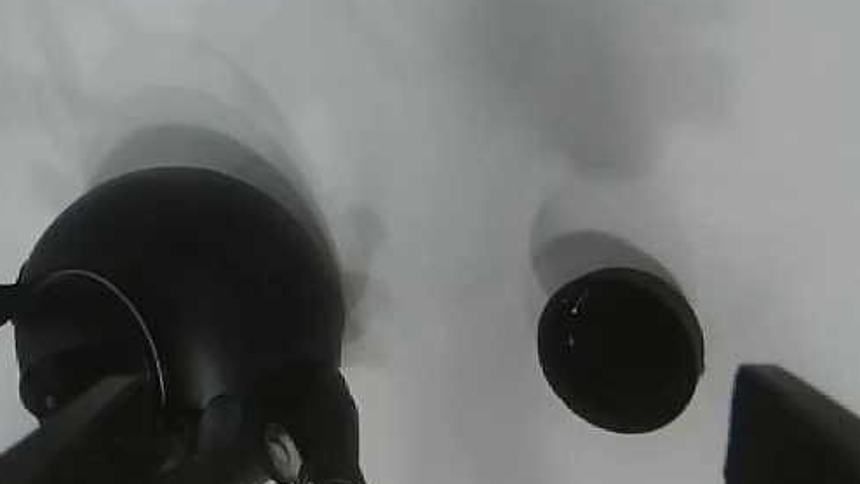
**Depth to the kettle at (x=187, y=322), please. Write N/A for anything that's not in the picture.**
approx. 29cm

